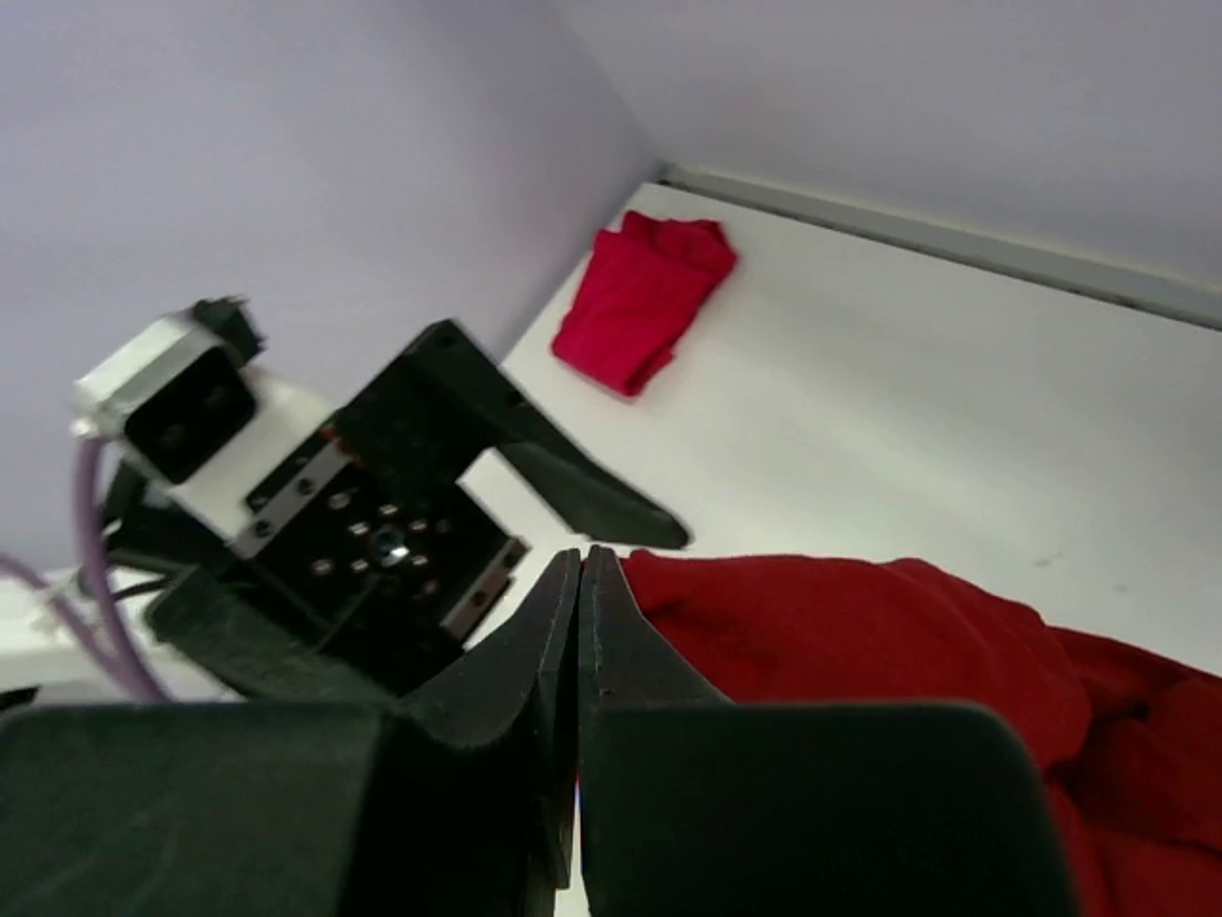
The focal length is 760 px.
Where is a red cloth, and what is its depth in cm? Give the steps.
Position in the image: (652, 276)
Endpoints: (583, 372), (685, 222)
Apparent size = √((685 - 583)² + (372 - 222)²) = 181 px
Actual size ≈ 19.4 cm
Distance = focal length × actual size / apparent size = 760 × 19.4 / 181 = 81.5 cm
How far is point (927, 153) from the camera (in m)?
0.608
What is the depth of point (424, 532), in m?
0.293
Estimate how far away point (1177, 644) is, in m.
0.421
